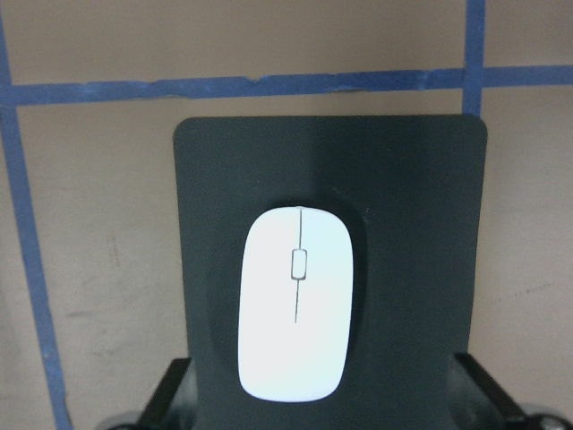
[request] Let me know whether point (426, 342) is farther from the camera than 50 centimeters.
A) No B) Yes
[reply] A
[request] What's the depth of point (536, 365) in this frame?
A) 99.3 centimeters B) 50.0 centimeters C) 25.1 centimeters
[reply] C
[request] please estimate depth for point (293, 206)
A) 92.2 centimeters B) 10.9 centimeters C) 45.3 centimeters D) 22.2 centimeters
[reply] D
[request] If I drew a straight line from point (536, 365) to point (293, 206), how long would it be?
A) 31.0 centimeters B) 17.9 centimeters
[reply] B
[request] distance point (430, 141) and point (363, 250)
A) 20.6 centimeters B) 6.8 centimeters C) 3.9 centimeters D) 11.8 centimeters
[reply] B
